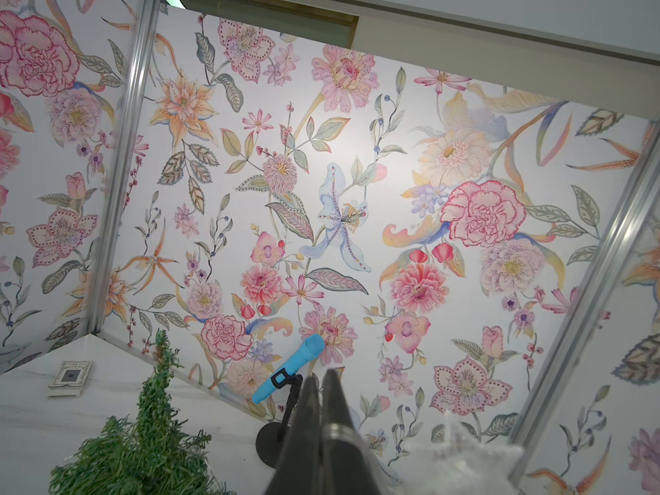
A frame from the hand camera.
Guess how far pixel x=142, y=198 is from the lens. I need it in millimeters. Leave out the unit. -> 790
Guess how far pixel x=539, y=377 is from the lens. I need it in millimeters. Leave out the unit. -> 661
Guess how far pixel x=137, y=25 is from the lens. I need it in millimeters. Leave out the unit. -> 697
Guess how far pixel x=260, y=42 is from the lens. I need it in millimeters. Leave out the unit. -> 676
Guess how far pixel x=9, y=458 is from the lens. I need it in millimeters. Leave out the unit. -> 491
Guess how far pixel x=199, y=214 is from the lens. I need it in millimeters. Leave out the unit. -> 763
